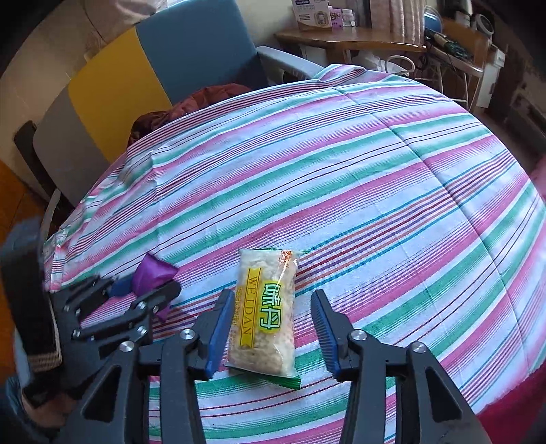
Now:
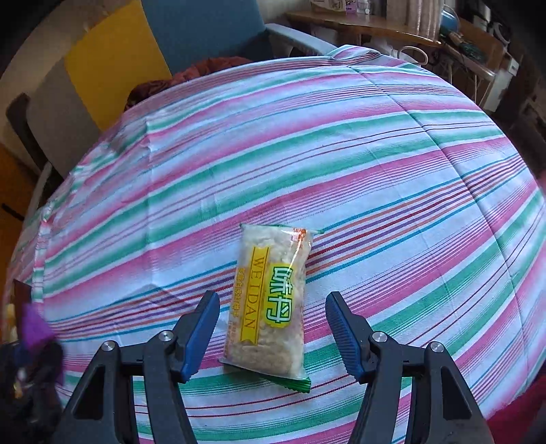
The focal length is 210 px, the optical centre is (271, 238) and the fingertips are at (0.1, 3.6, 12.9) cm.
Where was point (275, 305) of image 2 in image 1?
[266, 314]
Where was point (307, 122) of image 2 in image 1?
[295, 151]
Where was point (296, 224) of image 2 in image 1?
[285, 246]
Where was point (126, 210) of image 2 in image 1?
[138, 239]
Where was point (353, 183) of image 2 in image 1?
[336, 205]
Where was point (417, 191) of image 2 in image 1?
[397, 206]
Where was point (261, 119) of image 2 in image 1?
[254, 150]
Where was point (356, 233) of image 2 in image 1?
[338, 251]
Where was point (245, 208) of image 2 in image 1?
[242, 235]
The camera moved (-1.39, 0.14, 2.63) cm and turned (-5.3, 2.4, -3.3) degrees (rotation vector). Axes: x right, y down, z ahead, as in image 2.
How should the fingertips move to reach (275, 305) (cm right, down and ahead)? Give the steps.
Match in image 1: (266, 314)
Lens distortion: too large to triangulate
Depth: about 11.4 cm
Right of the camera = (x - centre x) * depth / focal length = (275 - 271) * 11.4 / 210 = 0.2 cm
Down from the camera = (y - centre y) * depth / focal length = (305 - 238) * 11.4 / 210 = 3.6 cm
Offset = (right, down, depth) - fingertips = (0.2, 3.6, 11.4) - (0.1, 3.6, 12.9) = (0.1, 0.0, -1.5) cm
Would closing now pinch that exact spot? yes
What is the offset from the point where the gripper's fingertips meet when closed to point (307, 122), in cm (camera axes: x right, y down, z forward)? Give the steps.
Match in image 1: (295, 151)
Lens distortion: too large to triangulate
Depth: about 20.1 cm
Right of the camera: about 3.8 cm
Down from the camera: about -12.5 cm
Offset = (right, down, depth) - fingertips = (3.8, -12.5, 20.1) - (0.1, 3.6, 12.9) = (3.7, -16.1, 7.2) cm
Would closing now pinch that exact spot? no
